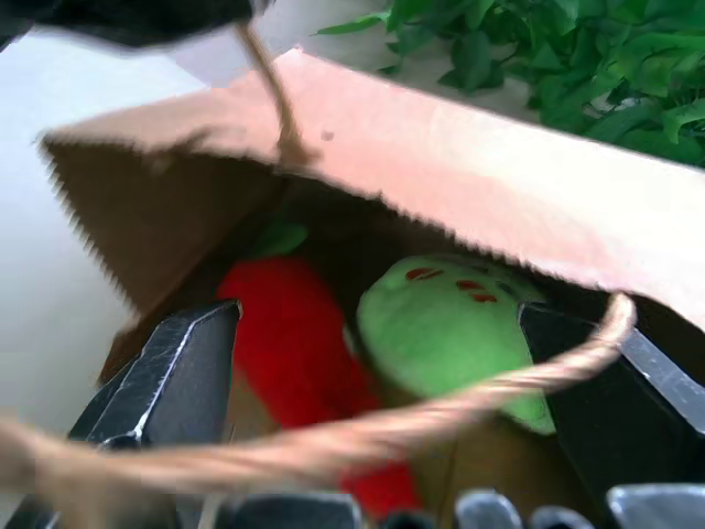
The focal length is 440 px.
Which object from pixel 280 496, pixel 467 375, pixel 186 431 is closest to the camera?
pixel 280 496

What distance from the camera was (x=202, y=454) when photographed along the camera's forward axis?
60 millimetres

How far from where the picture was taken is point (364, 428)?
62mm

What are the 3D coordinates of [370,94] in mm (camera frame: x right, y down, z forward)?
(11, -79, 199)

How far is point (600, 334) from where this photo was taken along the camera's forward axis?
0.249 ft

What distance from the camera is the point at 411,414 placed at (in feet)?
0.217

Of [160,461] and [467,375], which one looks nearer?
[160,461]

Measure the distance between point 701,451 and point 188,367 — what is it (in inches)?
3.00

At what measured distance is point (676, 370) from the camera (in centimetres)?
6.7

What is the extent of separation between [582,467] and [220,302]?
3.18 inches

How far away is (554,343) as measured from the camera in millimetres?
92

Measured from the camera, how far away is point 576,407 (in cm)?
7.9

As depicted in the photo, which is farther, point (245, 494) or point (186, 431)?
point (186, 431)

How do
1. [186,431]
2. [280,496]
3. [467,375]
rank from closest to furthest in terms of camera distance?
[280,496] → [186,431] → [467,375]

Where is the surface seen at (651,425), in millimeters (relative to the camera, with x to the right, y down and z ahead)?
(46, 24, 64)

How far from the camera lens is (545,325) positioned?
0.096m

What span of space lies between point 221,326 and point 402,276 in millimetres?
113

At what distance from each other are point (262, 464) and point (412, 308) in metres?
0.129

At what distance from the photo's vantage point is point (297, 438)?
0.204ft

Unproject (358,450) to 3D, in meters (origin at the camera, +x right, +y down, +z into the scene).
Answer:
(0.002, 0.026, 0.060)

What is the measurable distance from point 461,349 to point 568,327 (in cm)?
8.2

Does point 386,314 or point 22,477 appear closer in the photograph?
point 22,477
